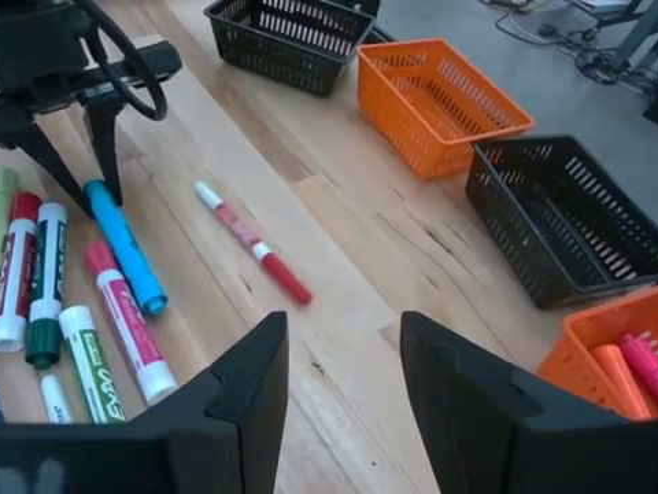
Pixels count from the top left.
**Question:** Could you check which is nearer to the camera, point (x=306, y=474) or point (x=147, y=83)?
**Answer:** Point (x=306, y=474) sits closer.

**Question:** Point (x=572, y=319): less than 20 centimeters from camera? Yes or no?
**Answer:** No

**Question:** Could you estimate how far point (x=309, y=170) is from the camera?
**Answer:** 40.2 centimeters.

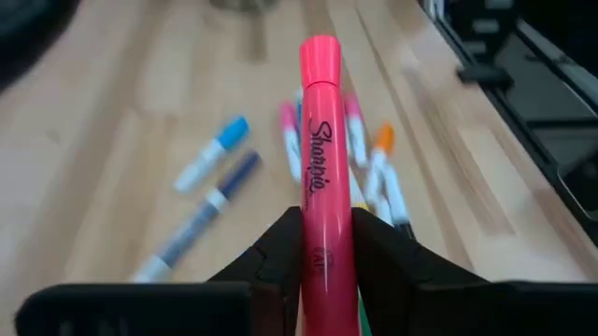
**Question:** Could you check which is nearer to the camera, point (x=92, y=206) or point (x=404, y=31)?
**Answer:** Point (x=92, y=206) sits closer.

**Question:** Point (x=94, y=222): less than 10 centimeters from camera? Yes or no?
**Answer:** No

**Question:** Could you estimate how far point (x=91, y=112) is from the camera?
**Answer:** 28.4 centimeters.

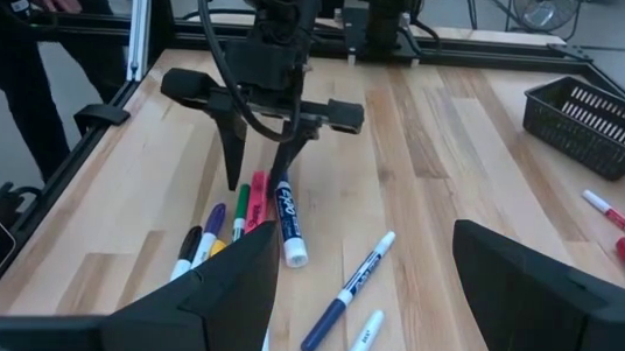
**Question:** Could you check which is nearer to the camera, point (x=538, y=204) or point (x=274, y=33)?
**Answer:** Point (x=274, y=33) sits closer.

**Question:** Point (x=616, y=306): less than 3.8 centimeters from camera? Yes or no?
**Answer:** No

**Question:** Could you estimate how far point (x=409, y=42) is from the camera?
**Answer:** 63.9 centimeters.

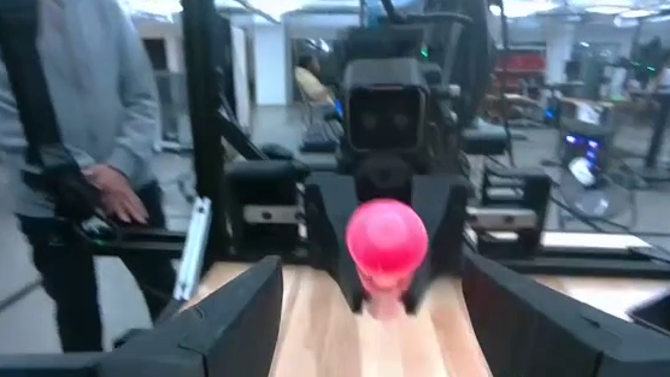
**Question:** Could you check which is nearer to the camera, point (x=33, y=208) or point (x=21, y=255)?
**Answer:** Point (x=33, y=208) sits closer.

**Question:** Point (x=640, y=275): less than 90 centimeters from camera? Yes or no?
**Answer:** Yes

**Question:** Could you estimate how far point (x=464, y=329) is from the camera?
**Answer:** 46.9 centimeters.

